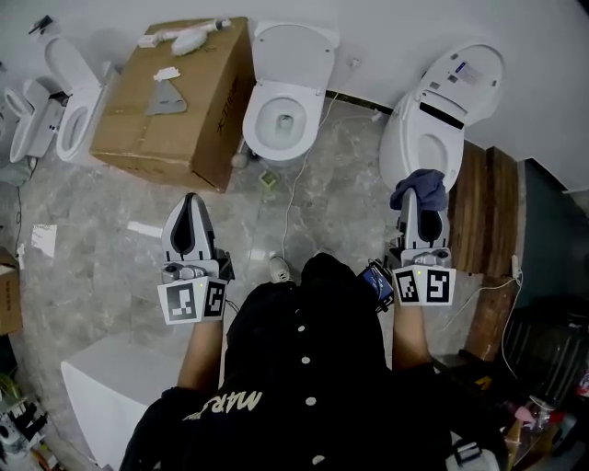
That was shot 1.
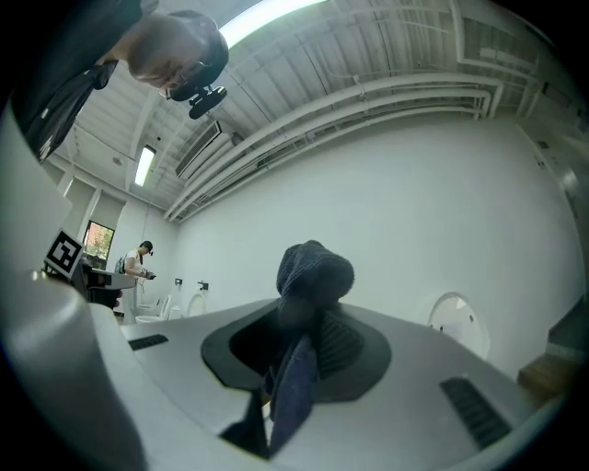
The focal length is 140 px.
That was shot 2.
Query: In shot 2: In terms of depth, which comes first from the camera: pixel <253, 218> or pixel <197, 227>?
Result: Pixel <253, 218>.
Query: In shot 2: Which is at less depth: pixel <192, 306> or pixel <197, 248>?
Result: Pixel <192, 306>.
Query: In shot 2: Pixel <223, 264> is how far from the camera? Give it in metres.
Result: 1.58 meters.
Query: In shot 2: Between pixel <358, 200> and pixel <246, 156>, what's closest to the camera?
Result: Pixel <358, 200>.
